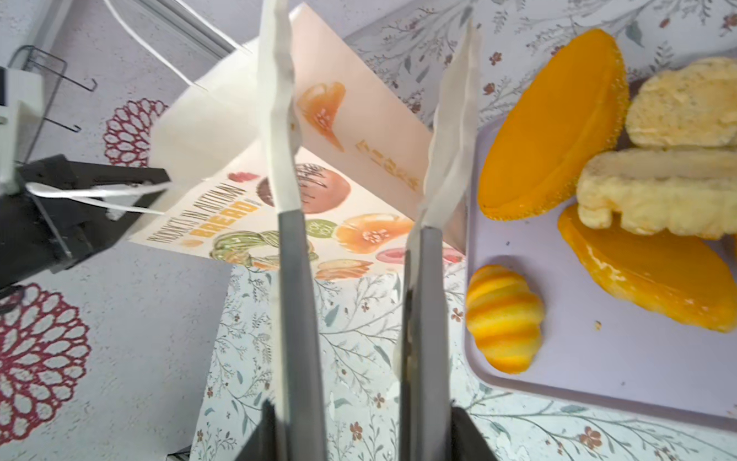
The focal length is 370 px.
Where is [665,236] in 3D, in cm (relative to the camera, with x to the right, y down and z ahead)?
(21.2, 0.3, 26.5)

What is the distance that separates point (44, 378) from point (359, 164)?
0.586 metres

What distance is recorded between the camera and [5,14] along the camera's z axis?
1.720 feet

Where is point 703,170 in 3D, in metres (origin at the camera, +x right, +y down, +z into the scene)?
(0.219, -0.037, 0.240)

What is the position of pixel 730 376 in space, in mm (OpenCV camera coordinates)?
(252, 95, 260)

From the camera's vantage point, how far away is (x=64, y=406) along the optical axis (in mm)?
564

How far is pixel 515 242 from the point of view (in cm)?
37.8

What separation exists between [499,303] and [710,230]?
15.0cm

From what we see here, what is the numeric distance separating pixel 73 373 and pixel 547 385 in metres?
0.661

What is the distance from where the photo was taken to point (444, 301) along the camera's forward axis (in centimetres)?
9.0

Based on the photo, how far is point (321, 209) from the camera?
316 millimetres

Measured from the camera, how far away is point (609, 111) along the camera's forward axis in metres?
0.297

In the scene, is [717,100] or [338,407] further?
[338,407]

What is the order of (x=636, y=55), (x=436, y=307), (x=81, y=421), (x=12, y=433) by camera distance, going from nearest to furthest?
1. (x=436, y=307)
2. (x=636, y=55)
3. (x=12, y=433)
4. (x=81, y=421)

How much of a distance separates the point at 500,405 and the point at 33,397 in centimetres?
63.6

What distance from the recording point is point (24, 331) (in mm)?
533

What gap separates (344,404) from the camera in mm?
462

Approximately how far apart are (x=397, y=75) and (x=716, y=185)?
0.423 meters

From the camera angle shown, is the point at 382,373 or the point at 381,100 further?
the point at 382,373

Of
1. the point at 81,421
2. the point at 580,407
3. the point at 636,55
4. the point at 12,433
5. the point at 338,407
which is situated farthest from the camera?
the point at 81,421

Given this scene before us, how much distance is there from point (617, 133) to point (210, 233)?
1.186 feet

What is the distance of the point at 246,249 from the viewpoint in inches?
15.12
